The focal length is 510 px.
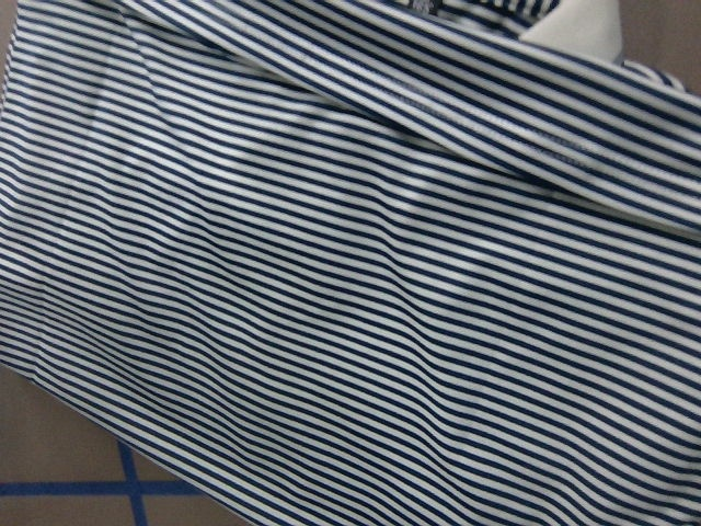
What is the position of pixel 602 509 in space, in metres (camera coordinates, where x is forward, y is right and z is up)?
(0.245, 0.122, -0.120)

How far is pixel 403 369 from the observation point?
0.27m

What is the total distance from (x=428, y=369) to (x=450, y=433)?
0.115 ft

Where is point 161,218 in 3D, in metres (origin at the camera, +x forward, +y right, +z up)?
(0.300, -0.113, 0.025)

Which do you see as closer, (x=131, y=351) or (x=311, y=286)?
(x=311, y=286)

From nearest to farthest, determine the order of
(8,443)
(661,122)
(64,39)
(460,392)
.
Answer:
(661,122)
(460,392)
(64,39)
(8,443)

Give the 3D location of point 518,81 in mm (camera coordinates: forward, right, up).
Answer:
(233, 77, 83)

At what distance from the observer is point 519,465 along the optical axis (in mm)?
255

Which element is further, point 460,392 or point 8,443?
point 8,443

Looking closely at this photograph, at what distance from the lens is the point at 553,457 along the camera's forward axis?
250 mm

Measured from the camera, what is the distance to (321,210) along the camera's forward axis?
27.0 centimetres

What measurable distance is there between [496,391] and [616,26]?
17.8 centimetres

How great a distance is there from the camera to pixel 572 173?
23.0cm

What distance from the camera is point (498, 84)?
236 millimetres

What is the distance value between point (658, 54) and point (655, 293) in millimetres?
105

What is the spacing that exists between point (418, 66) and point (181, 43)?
13.7 cm

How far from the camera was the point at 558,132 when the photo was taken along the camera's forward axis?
0.23 m

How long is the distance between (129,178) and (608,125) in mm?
260

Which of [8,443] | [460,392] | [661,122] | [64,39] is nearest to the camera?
[661,122]

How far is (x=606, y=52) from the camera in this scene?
22.4 cm

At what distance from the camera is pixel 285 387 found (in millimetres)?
291

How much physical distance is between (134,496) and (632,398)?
302 millimetres

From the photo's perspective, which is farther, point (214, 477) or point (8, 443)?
point (8, 443)
